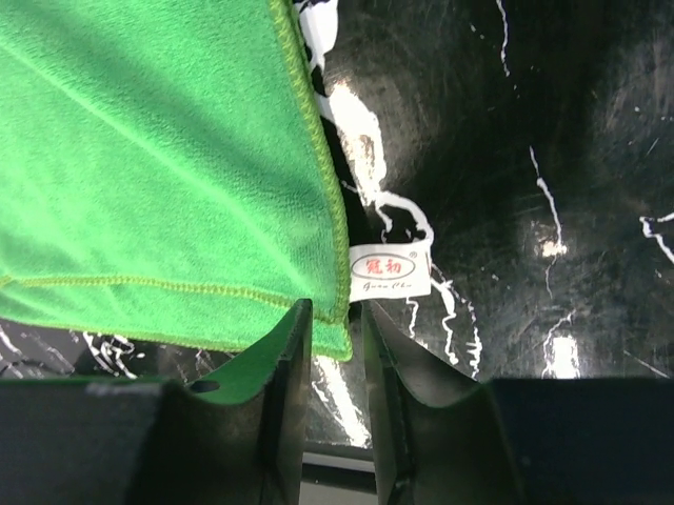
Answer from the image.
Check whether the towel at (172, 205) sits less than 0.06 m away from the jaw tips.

Nope

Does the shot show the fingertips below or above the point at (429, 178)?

Below

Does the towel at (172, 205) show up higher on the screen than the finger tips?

Yep

